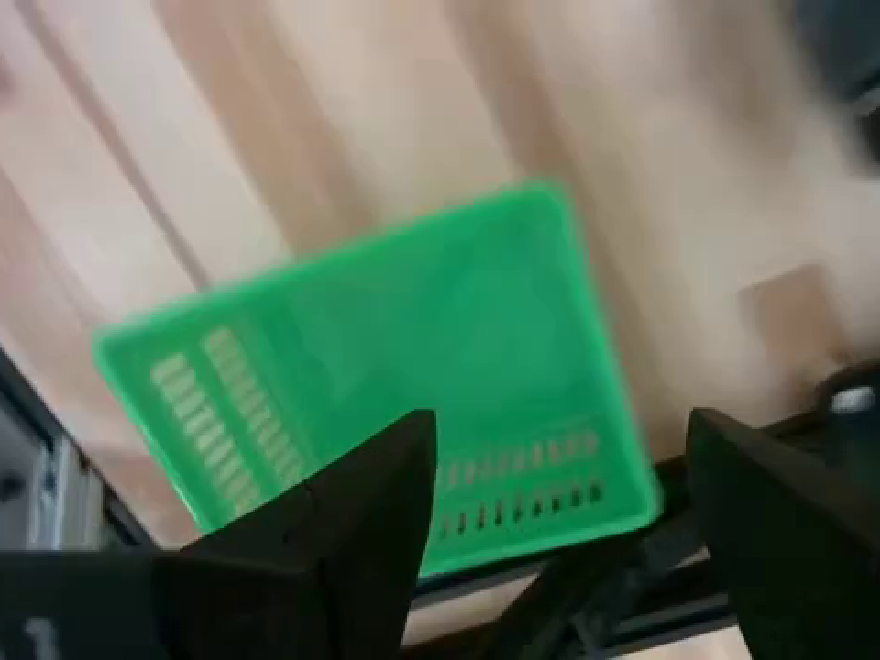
Robot self-check: advance 27 centimetres in gripper direction; still short of the green basket @ <396, 343>? Return JSON. -> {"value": false}
The green basket @ <396, 343> on the left side of the tool? Return JSON. -> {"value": true}
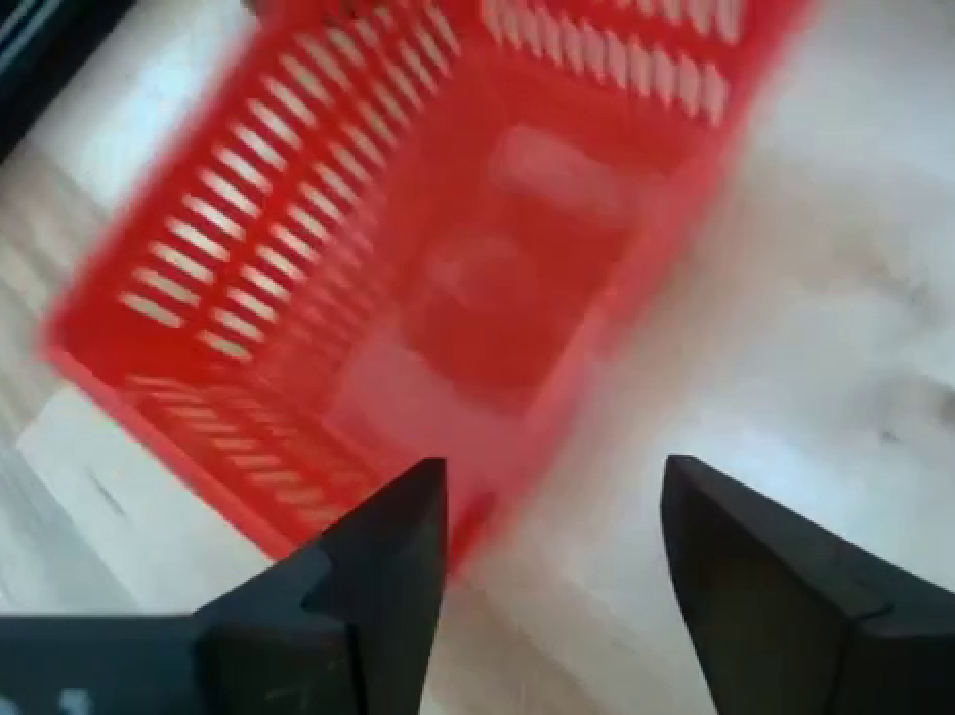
Robot self-check: advance 5.4 centimetres in gripper direction; still short of the red basket @ <427, 246>? Return JSON. -> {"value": true}
The red basket @ <427, 246> on the left side of the tool? Return JSON. -> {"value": true}
